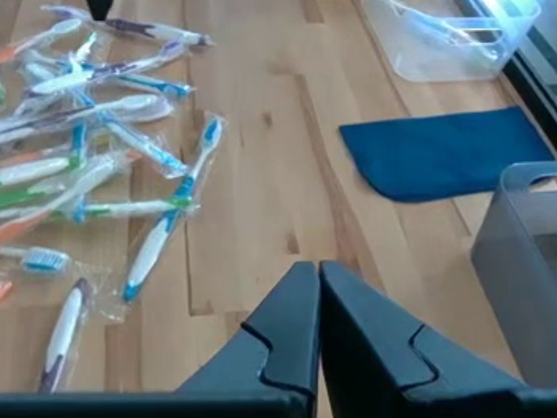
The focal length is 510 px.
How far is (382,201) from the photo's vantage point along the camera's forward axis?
1.448 ft

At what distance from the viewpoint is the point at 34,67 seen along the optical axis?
0.47 m

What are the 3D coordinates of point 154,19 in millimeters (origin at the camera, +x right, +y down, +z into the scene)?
(-141, -216, 581)

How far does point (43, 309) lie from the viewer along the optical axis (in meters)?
0.35

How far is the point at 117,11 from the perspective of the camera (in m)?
0.59

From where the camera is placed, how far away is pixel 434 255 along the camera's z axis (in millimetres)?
411

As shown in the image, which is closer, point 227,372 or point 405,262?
point 227,372

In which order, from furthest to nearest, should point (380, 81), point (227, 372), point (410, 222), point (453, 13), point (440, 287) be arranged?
point (453, 13) > point (380, 81) > point (410, 222) > point (440, 287) > point (227, 372)

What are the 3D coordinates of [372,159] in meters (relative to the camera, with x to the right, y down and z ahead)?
(0.086, -0.046, 0.468)

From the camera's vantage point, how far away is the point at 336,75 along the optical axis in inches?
21.49

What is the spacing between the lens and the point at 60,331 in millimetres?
339

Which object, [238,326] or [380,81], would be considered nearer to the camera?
[238,326]

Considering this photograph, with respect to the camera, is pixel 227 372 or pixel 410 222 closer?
pixel 227 372

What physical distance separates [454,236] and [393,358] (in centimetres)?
38.0

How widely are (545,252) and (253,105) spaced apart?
0.29 meters

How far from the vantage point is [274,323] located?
76 millimetres

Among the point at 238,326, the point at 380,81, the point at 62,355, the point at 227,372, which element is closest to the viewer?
the point at 227,372

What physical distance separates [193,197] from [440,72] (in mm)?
301

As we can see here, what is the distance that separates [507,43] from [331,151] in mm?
222

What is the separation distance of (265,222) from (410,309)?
13.1 centimetres

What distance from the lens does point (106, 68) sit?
19.77 inches

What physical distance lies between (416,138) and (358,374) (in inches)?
17.31

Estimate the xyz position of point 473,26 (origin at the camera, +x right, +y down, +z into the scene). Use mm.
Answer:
(189, -177, 492)
